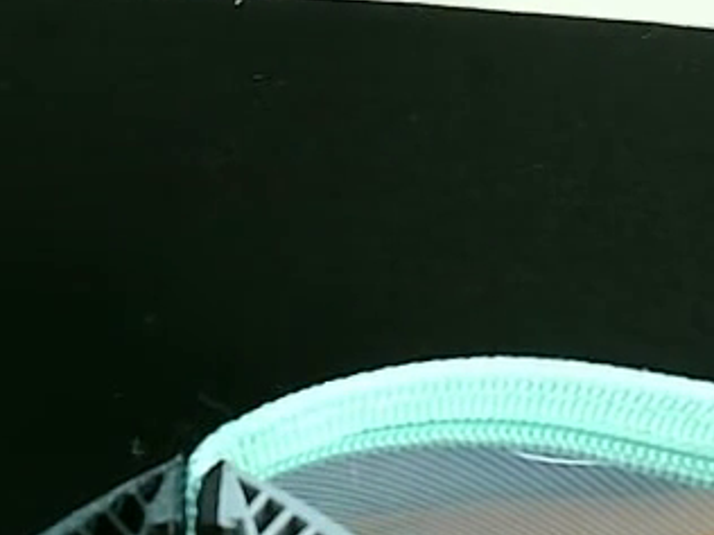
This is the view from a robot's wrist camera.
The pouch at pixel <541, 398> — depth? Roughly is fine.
16 centimeters from the camera.
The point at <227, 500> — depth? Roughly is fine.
12 centimeters from the camera.
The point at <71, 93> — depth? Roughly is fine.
30 centimeters from the camera.
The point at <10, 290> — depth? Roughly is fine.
29 centimeters from the camera.
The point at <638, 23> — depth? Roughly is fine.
34 centimeters from the camera.
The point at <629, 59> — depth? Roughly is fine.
33 centimeters from the camera.
